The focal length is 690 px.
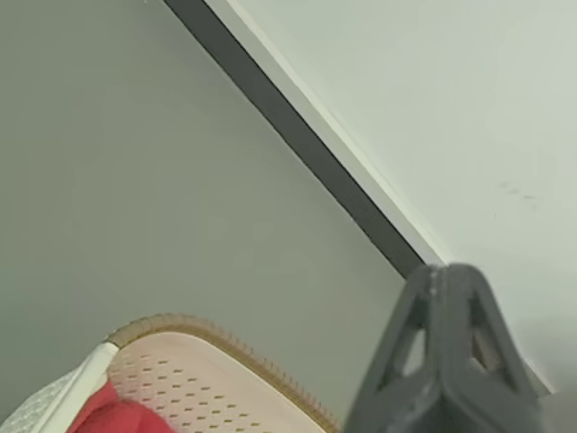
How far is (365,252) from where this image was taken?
886 millimetres

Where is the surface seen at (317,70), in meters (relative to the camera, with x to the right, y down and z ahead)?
(0.031, -0.151, 0.737)

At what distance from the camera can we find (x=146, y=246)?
25.60 inches

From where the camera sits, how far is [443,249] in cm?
80.3

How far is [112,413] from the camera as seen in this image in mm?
486

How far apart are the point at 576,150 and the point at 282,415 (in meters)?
0.418

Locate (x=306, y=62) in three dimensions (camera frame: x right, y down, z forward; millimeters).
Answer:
(20, -158, 738)

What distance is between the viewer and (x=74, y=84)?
66.4 cm

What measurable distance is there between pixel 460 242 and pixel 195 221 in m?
0.304

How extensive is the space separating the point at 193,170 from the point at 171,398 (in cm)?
29.7

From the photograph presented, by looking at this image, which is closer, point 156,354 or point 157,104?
point 156,354

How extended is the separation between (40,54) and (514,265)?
1.744ft

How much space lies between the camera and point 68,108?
65.1cm

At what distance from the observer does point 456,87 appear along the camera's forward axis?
69.6 centimetres

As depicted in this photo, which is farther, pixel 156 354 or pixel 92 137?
pixel 92 137

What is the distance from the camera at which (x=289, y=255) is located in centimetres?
77.7

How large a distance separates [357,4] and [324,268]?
291 mm

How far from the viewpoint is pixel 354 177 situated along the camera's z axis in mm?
802

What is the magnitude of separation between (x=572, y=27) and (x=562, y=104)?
7.8 centimetres

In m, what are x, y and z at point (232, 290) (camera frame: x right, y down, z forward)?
(-0.053, 0.074, 0.703)

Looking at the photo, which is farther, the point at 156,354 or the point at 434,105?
the point at 434,105
